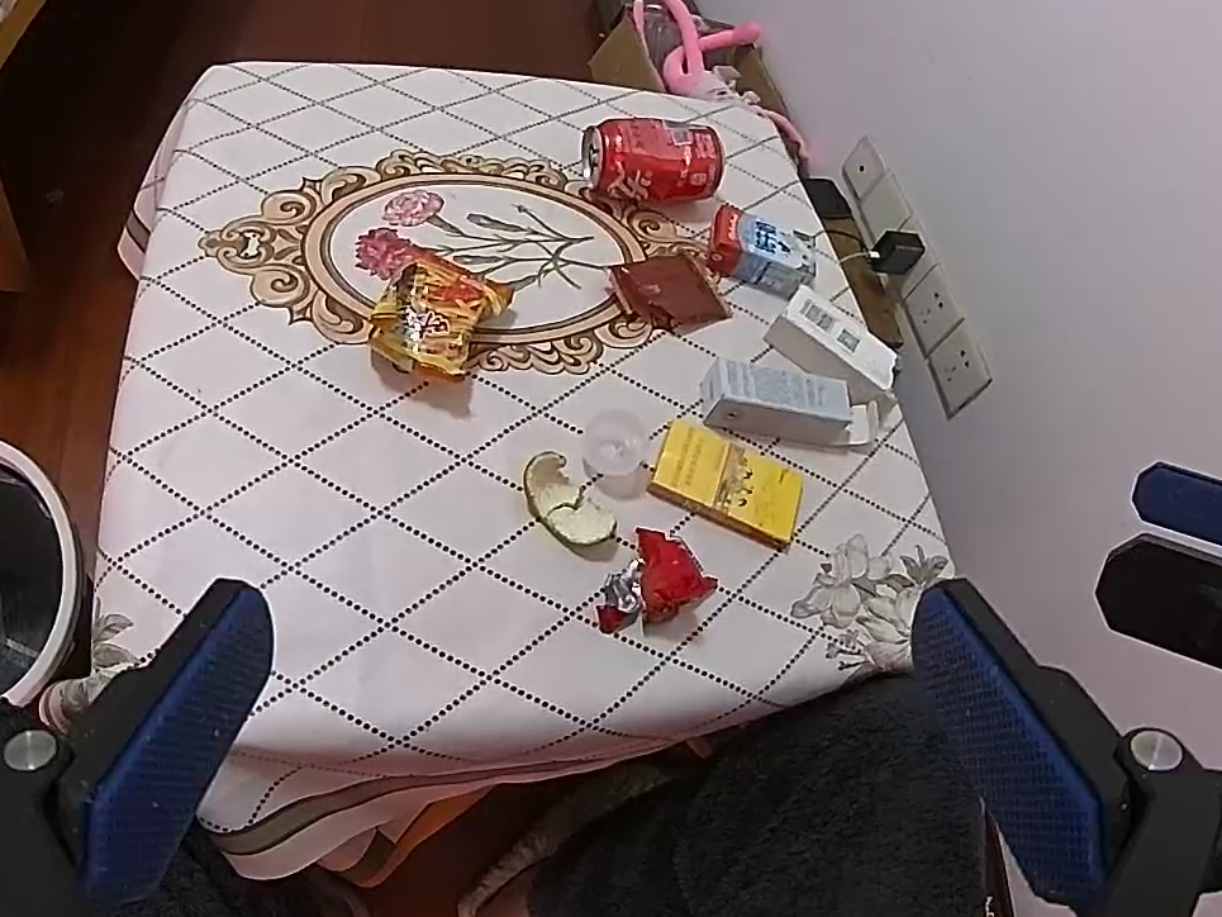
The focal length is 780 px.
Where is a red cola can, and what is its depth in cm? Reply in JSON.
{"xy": [633, 157], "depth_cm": 58.8}
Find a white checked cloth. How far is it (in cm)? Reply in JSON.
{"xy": [443, 660], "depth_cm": 38.9}
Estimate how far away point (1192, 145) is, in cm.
57.3
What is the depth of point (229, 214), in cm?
51.4
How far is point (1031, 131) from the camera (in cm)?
78.2
